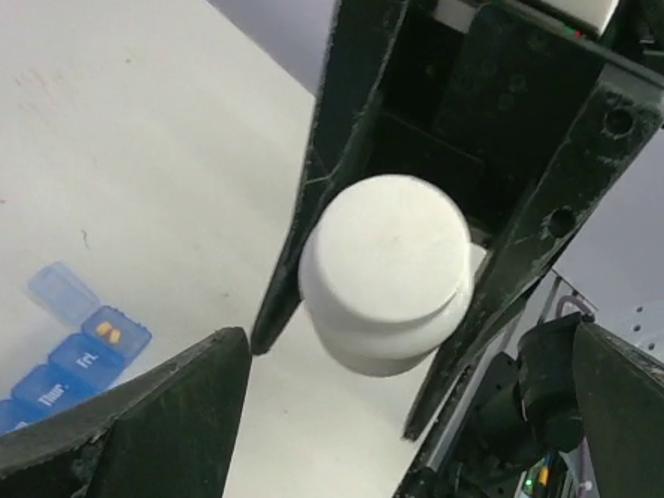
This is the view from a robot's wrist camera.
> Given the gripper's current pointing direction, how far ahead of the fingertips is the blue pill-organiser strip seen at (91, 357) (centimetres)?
10.9 centimeters.
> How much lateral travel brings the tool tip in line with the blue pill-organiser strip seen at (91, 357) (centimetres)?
Left: 20.4 centimeters.
